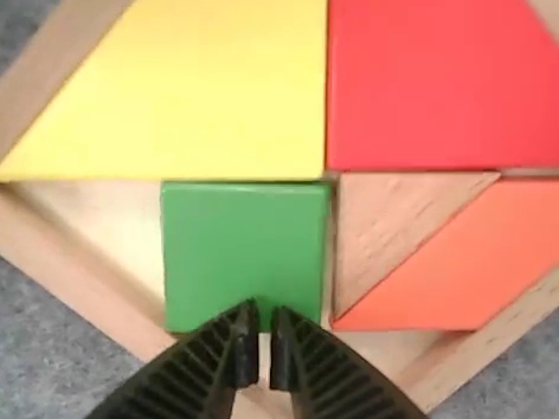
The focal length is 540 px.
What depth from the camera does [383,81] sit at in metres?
0.109

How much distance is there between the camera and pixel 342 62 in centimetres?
10.8

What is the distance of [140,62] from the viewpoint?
0.108 m

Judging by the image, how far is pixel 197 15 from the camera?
4.17 inches

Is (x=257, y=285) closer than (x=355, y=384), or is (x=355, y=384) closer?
(x=355, y=384)

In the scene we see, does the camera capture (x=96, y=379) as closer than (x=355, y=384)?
No

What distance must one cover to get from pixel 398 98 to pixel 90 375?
102 millimetres

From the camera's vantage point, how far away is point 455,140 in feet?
0.368

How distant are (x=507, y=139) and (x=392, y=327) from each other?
0.049 meters

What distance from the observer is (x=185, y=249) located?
0.388 feet

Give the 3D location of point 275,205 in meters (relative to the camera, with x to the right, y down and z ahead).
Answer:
(-0.001, -0.001, 0.115)

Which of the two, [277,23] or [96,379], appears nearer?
[277,23]

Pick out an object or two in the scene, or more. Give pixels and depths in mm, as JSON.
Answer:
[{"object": "yellow triangle", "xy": [200, 82], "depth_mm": 109}, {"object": "square wooden tray", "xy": [34, 260], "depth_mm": 121}, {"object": "green square", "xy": [248, 252], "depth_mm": 118}, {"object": "red triangle", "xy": [448, 57], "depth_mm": 108}, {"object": "orange parallelogram", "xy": [483, 252], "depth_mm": 120}]

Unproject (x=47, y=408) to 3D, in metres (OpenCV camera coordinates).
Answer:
(-0.061, 0.052, 0.141)

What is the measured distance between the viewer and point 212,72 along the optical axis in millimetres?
108

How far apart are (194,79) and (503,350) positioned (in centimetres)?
9.5

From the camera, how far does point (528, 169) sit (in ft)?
0.381

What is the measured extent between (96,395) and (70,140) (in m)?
0.069
